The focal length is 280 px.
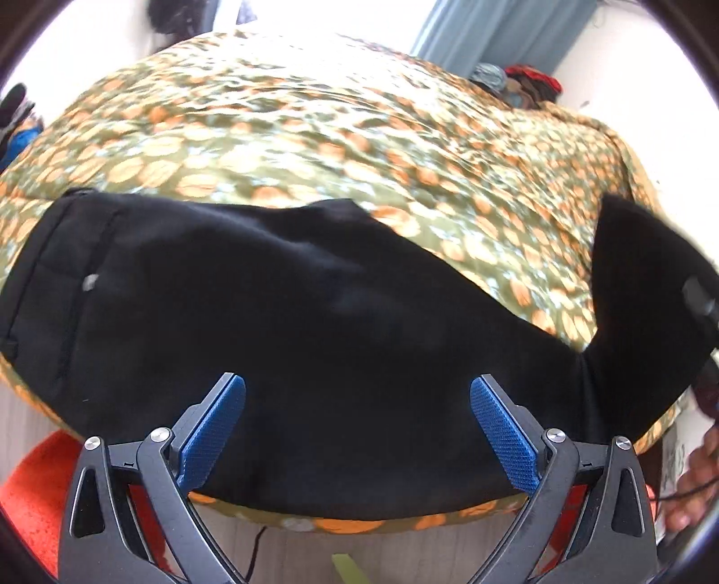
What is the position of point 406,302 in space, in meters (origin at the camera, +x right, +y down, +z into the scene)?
(0.042, 0.004, 0.228)

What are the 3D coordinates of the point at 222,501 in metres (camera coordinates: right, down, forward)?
(-0.086, 0.132, 0.127)

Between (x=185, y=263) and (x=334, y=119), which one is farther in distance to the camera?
(x=334, y=119)

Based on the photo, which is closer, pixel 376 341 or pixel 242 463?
pixel 242 463

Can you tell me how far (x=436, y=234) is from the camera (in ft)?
1.033

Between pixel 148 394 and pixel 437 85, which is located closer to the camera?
pixel 148 394

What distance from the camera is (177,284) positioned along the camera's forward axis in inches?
6.13

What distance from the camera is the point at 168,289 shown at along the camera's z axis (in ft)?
0.499

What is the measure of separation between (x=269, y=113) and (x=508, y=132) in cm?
94.6

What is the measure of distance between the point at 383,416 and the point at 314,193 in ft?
0.748

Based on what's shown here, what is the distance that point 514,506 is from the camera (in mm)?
188

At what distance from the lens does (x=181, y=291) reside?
0.513 ft

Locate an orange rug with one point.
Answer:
[32, 490]

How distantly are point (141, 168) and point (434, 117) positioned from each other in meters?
0.670

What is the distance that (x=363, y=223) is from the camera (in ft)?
0.773

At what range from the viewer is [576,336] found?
31.9cm

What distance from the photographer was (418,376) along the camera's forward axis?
20.2cm

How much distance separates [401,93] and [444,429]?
0.764 metres

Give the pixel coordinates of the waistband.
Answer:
[41, 279]
